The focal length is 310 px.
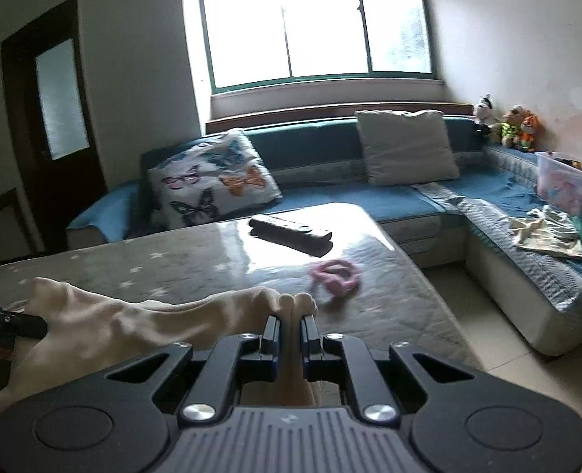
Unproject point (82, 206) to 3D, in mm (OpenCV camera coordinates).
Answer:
(-1672, -258, 2070)

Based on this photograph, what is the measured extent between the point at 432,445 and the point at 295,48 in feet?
9.227

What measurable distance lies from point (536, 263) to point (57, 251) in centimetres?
320.6

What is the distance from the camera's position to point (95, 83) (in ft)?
5.319

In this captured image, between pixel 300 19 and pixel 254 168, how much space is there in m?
1.639

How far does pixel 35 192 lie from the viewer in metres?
1.917

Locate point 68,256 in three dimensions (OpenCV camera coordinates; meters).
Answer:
(-0.501, 0.040, 0.566)

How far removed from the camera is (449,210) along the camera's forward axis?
1317 mm

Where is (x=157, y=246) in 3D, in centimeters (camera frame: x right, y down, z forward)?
(-25.3, 1.7, 54.9)

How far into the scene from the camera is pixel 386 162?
174.0cm

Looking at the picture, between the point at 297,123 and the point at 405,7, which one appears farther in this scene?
the point at 405,7

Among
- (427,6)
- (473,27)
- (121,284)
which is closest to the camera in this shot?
(121,284)

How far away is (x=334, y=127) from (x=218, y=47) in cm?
138.3

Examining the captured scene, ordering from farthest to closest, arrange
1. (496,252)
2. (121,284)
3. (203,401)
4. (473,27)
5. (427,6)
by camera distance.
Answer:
(427,6), (473,27), (496,252), (121,284), (203,401)

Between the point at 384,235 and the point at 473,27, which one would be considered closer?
the point at 384,235

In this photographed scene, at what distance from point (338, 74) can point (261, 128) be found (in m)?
1.081

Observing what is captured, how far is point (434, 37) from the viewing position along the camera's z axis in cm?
221.9

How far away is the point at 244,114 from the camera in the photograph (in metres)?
2.134

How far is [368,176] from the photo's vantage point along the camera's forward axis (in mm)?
1852

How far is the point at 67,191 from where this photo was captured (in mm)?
2025

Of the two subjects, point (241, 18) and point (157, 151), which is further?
point (241, 18)

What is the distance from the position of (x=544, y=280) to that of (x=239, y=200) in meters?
1.396

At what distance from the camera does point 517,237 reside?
0.978 meters
